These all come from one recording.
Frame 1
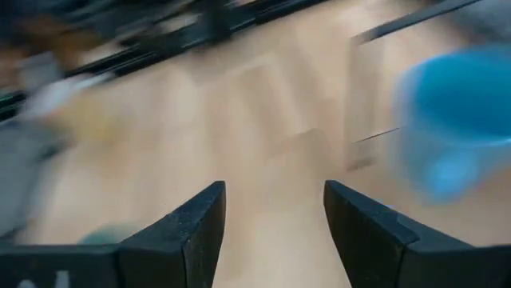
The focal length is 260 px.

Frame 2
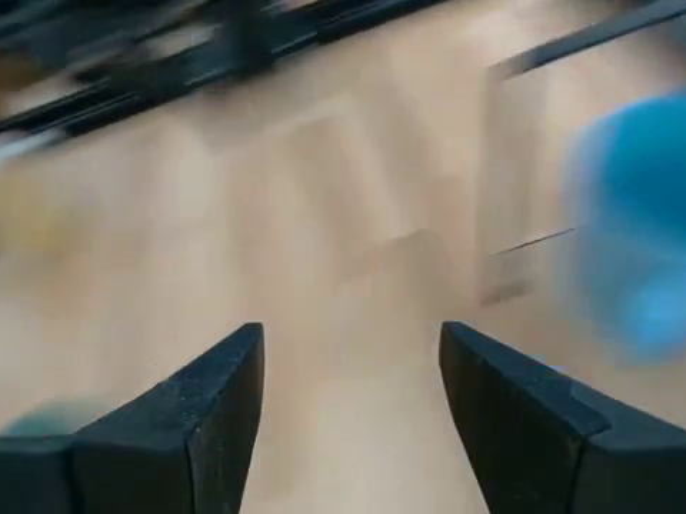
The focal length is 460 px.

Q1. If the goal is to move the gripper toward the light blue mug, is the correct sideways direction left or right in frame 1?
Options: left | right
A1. right

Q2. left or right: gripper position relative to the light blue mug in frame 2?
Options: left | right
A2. left

